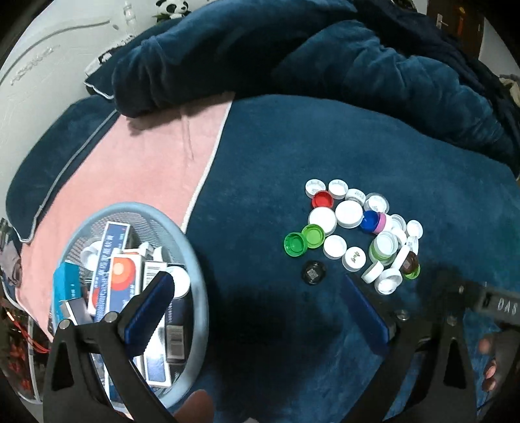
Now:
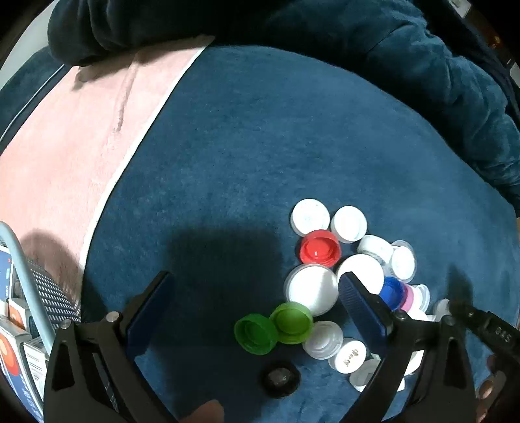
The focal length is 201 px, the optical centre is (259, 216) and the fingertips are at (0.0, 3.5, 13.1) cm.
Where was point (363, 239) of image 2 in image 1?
[348, 192]
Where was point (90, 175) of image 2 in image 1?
[180, 185]
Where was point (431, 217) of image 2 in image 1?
[401, 179]
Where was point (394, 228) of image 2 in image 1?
[370, 189]
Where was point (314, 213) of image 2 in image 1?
[317, 185]
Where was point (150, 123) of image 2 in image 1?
[214, 154]
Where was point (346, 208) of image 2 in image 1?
[336, 180]
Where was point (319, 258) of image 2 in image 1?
[323, 204]
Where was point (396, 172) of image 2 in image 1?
[369, 159]
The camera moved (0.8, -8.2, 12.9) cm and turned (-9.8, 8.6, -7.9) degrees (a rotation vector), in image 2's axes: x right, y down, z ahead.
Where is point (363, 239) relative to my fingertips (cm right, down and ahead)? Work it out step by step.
Same point in image 1: (348, 192)
Lens distortion: large, but it mostly cancels out here
With the camera's turn undone = (348, 192) rotated by (9.8, -8.6, 7.9) degrees = (321, 169)
Shift in y = 169 - 239 = -70 px
Pixels from centre = 169 - 216 = -47 px
Depth = (focal length * move down - pixels from centre * move ahead) / shift = (201 * (-8.2) - (-47) * 12.9) / (-70) = (-1648.2 - (-606.3)) / (-70) = -1041.9 / (-70) = 14.9 cm
Right of the camera ~ 8.6 cm
Down from the camera ~ 1.9 cm
Offset = (right, down, depth) - fingertips = (8.6, 1.9, 14.9) - (0.0, 3.5, 13.1) = (8.6, -1.6, 1.8) cm
Would the fingertips close on that exact spot? no
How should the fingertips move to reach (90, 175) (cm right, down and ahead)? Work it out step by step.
Same point in image 1: (180, 185)
Lens distortion: too large to triangulate
Depth ~ 14.9 cm
Right of the camera ~ -17.6 cm
Down from the camera ~ -4.3 cm
Offset = (right, down, depth) - fingertips = (-17.6, -4.3, 14.9) - (0.0, 3.5, 13.1) = (-17.6, -7.8, 1.8) cm
Would the fingertips close on that exact spot? no
